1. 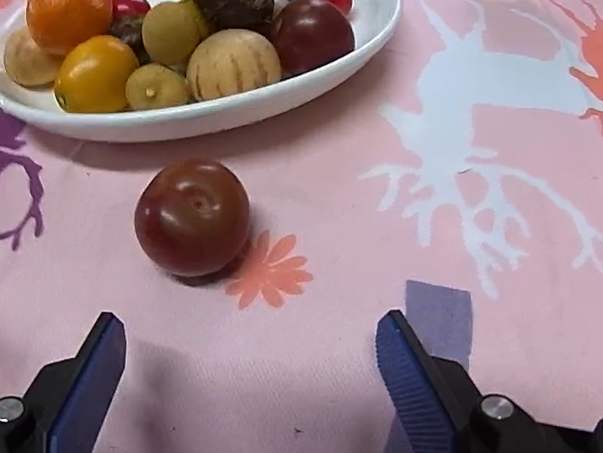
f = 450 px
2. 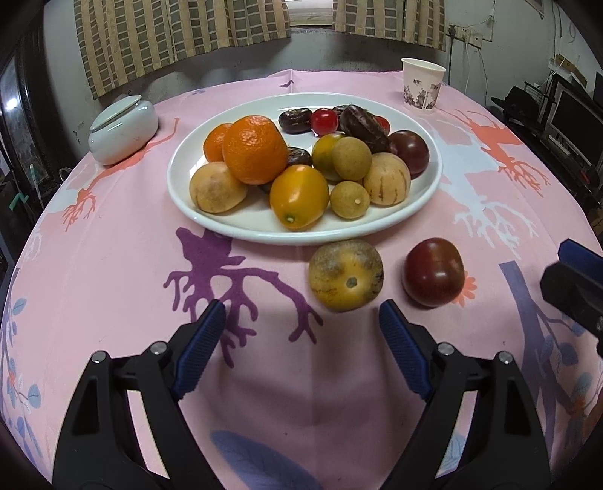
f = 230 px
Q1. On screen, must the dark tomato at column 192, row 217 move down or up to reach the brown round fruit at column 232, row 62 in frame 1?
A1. up

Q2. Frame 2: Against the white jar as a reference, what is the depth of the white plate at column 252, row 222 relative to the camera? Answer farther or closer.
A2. closer

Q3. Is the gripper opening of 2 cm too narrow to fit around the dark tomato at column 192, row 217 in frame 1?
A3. Yes

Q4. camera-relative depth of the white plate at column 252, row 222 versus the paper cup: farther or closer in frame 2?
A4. closer

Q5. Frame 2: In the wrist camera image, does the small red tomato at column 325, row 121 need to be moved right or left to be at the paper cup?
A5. right

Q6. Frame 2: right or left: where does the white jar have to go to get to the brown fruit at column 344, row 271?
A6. right

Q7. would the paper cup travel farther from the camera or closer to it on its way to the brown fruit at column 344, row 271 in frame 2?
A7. closer

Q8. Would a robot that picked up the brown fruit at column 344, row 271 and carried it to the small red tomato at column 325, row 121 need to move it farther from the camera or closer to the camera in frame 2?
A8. farther

